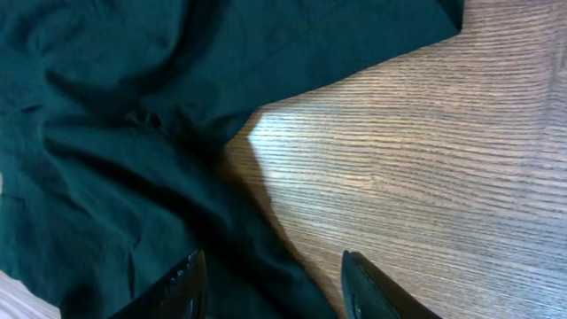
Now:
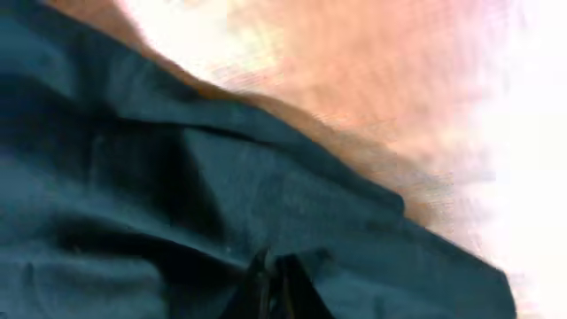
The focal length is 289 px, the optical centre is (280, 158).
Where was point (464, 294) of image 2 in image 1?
out of view
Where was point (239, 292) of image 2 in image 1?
on the gripper
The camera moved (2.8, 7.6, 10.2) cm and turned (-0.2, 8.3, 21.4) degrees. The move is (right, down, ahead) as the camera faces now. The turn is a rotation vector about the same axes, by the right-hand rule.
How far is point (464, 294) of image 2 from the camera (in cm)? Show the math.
Match in image 1: out of view, so can't triangulate
Depth by eye: about 10.1 cm
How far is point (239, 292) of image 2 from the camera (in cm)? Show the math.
Match in image 1: it moves with the camera, so can't triangulate
Depth by eye: about 6.4 cm
